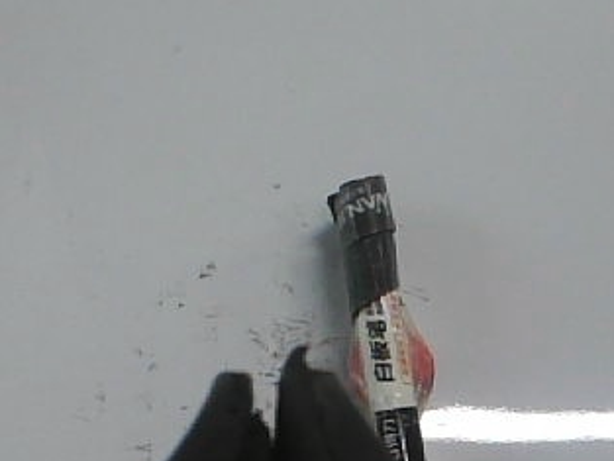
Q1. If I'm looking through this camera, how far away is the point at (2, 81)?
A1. 370 millimetres.

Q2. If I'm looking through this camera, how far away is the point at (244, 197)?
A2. 358 millimetres.

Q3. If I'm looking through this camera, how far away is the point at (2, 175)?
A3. 361 millimetres.

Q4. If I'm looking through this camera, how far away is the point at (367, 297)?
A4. 310 millimetres.

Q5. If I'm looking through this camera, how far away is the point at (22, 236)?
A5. 356 millimetres.

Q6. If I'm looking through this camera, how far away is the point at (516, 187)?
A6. 357 millimetres.

